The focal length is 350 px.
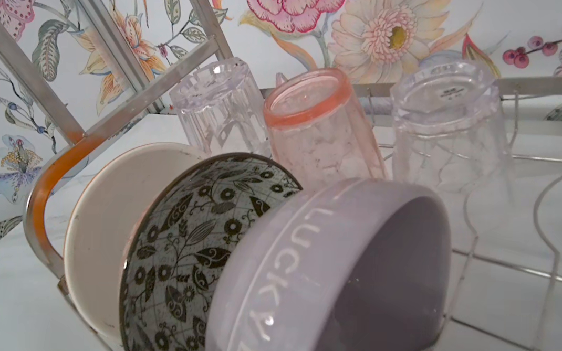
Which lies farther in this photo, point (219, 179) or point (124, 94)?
point (124, 94)

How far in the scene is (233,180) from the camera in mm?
201

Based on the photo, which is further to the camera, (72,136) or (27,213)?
(72,136)

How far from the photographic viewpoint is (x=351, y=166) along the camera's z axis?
0.698ft

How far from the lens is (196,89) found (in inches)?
10.54

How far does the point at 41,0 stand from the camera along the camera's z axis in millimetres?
604

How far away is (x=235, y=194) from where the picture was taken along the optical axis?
0.212 meters

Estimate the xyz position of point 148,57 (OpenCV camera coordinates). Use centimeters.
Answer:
(-26.7, -22.0, 68.7)

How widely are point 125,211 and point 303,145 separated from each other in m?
0.108

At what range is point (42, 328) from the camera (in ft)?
1.166

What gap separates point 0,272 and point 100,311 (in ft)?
1.391

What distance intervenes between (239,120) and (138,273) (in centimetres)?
12.8

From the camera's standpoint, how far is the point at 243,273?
4.06 inches

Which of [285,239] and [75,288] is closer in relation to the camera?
[285,239]

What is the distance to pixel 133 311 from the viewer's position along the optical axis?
15.2 cm

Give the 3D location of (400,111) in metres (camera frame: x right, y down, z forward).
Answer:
(0.062, -0.032, 0.190)

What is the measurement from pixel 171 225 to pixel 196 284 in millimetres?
41
